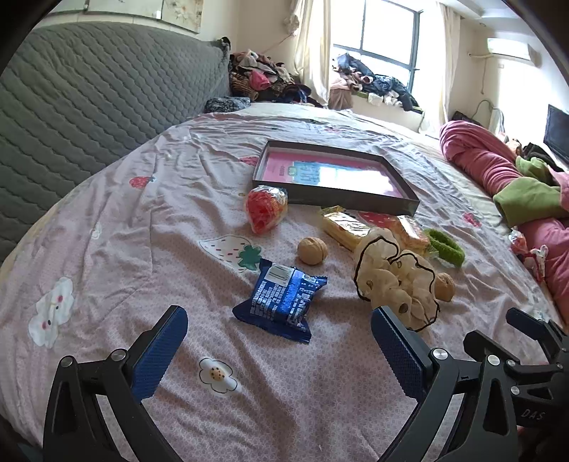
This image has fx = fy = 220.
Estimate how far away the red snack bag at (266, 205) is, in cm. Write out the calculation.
Actual size ≈ 5.5 cm
Edges: (261, 185), (273, 226)
Size in pixels = √((273 − 261)² + (226 − 185)²) = 43 px
Distance = focal length × actual size ÷ size in pixels = 220 × 5.5 ÷ 43 = 28.1 cm
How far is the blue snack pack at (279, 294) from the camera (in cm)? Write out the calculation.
Actual size ≈ 6.4 cm
Edges: (268, 333), (288, 266)
Size in pixels = √((288 − 268)² + (333 − 266)²) = 70 px
Distance = focal length × actual size ÷ size in pixels = 220 × 6.4 ÷ 70 = 20.1 cm
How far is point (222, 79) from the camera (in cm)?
123.6
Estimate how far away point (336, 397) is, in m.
0.130
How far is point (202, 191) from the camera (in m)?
0.350
